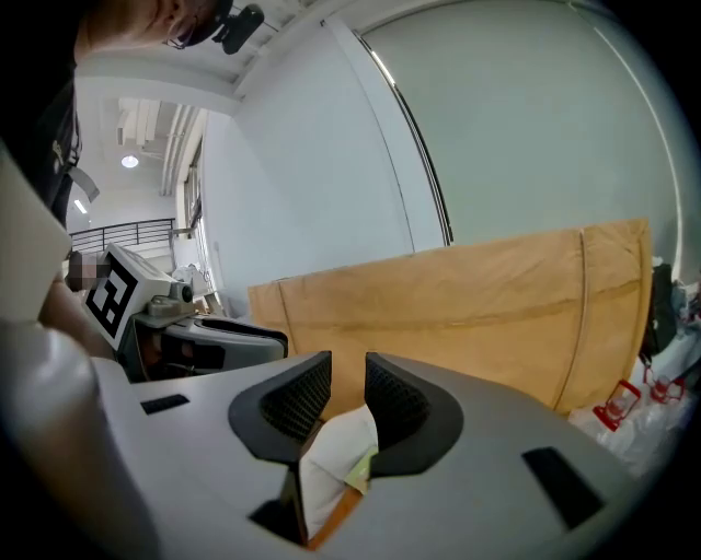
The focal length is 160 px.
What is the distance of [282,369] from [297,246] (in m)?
0.789

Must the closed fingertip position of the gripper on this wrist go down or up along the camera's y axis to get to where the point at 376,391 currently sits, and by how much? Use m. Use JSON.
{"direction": "down", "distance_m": 0.021}

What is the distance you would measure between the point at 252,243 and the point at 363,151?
91.8 centimetres

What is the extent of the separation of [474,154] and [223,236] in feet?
6.124

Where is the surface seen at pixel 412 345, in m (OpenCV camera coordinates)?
(0.213, 0.237, 0.526)

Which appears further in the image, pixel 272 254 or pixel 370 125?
pixel 272 254

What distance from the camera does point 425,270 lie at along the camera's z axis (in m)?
0.459

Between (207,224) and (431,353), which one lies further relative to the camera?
(207,224)

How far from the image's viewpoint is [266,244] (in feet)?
3.102

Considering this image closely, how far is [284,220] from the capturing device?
818 mm

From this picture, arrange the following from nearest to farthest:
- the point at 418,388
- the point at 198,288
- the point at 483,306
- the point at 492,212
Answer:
the point at 418,388 < the point at 483,306 < the point at 492,212 < the point at 198,288

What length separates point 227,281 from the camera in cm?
148.5

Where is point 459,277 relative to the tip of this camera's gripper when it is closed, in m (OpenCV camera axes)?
(0.310, -0.050, 0.305)

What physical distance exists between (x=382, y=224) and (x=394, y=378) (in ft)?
1.797

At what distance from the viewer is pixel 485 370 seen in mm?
404

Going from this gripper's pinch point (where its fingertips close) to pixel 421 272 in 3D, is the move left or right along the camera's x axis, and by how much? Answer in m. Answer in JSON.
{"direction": "right", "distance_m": 0.216}

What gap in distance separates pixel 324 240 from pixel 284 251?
29.9 centimetres

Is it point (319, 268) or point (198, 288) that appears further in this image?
point (198, 288)

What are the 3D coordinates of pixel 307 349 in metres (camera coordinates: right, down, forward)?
(-0.230, 0.392, 0.826)

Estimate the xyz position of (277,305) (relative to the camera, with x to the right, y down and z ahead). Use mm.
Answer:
(-408, 165, 876)

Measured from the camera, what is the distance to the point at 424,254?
0.459 metres

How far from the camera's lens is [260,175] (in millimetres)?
863

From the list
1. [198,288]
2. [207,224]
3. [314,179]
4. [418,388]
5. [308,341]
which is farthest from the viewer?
[207,224]

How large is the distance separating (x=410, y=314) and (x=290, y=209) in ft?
2.394

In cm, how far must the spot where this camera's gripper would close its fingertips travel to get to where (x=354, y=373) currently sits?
70.5

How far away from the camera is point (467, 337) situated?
0.425 m

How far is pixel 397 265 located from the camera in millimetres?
504
